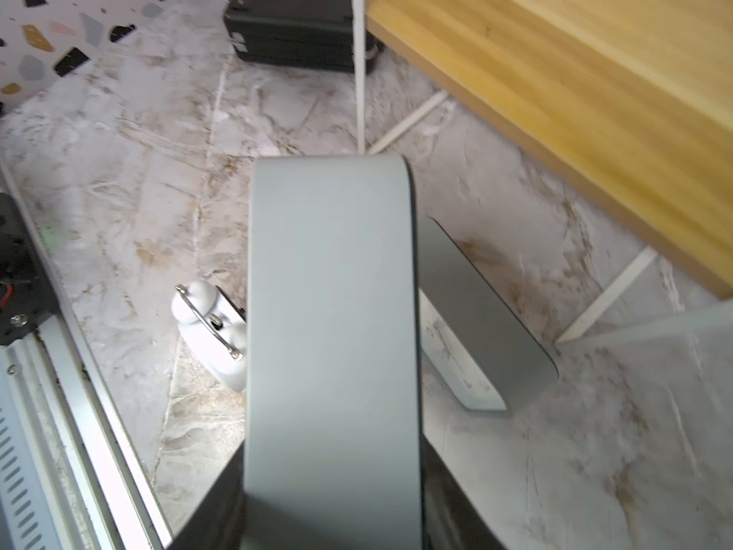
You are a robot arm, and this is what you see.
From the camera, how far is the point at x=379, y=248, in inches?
around 2.9 inches

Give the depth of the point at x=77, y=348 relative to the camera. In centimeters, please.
around 31.6 centimeters

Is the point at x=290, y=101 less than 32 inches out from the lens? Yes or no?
yes

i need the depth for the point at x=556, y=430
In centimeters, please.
around 29.2 centimeters

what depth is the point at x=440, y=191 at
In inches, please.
around 14.6 inches

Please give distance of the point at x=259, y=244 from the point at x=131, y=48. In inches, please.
around 24.7 inches

